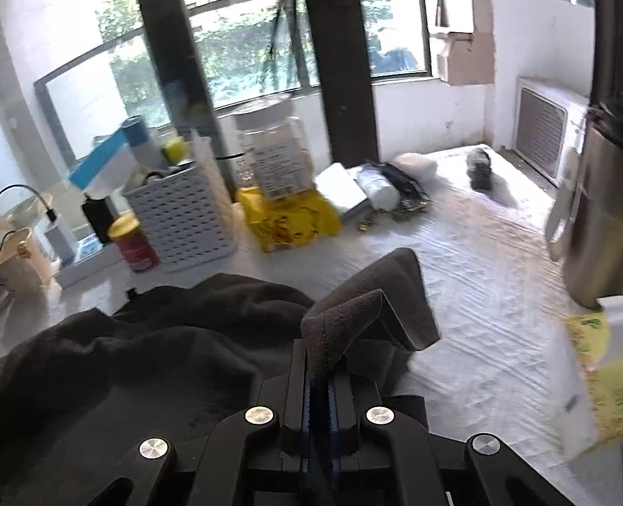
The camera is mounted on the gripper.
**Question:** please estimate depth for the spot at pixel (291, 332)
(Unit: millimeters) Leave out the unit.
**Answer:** 266

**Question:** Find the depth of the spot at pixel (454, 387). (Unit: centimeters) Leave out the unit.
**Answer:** 21.8

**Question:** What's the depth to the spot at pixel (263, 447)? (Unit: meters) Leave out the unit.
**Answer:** 0.070

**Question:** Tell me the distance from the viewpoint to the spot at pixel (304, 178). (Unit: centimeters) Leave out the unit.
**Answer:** 36.1

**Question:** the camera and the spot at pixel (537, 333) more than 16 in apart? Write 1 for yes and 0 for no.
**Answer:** 0

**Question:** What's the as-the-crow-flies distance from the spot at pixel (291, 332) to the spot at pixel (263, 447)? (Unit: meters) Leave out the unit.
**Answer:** 0.197

